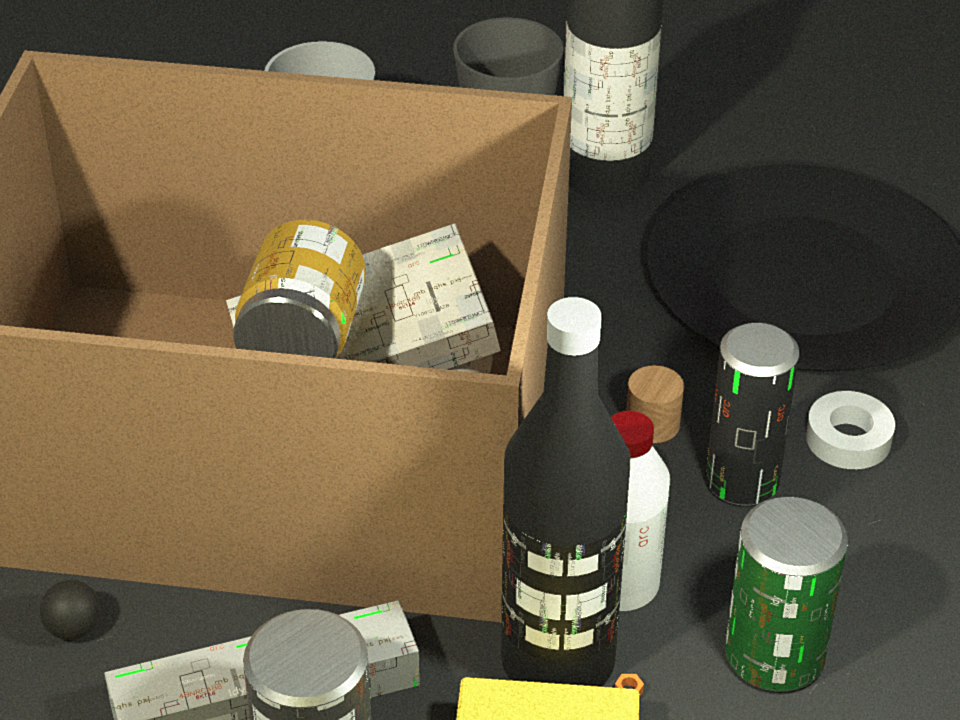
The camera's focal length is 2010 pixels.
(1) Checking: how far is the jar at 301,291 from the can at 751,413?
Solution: 0.32 m
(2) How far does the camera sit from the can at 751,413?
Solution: 1.36 m
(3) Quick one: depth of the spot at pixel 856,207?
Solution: 1.67 m
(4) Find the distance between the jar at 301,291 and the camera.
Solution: 1.32 m
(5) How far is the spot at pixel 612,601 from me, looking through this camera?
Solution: 1.26 m
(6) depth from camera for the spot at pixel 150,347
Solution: 1.23 m
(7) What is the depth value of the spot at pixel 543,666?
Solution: 1.28 m
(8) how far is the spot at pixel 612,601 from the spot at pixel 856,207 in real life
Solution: 0.54 m
